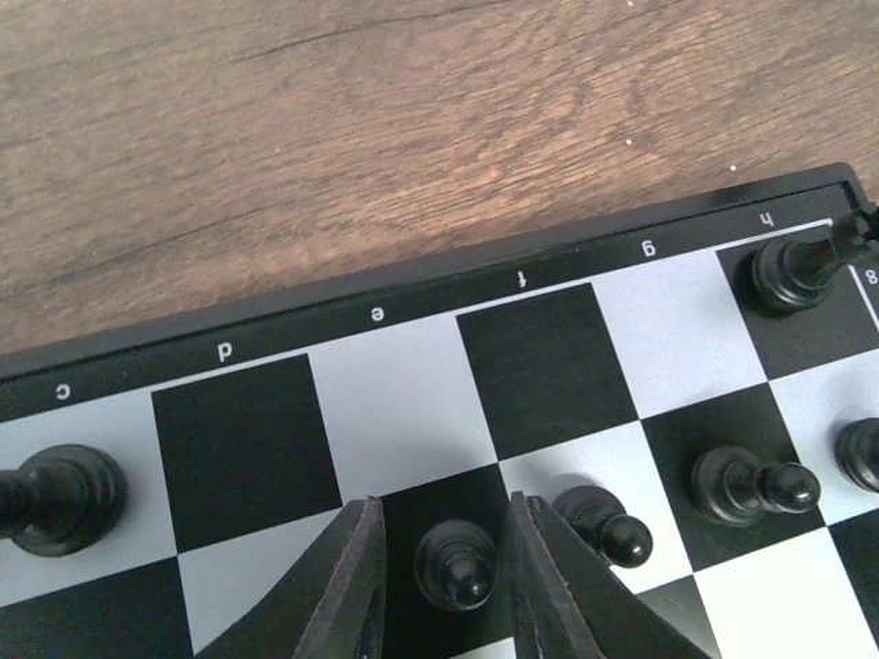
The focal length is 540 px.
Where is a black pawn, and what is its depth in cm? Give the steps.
Pixel: (456, 564)
Endpoints: (413, 562), (495, 568)
Size in pixels = √((495 − 413)² + (568 − 562)²) = 82 px
Actual size ≈ 1.6 cm
Distance from the camera = focal length × actual size / size in pixels = 540 × 1.6 / 82 = 10.5 cm
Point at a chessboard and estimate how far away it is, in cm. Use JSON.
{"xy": [235, 446], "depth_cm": 10.5}
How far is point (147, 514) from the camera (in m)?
0.101
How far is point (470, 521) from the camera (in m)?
0.105
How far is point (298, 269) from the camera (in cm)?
13.3
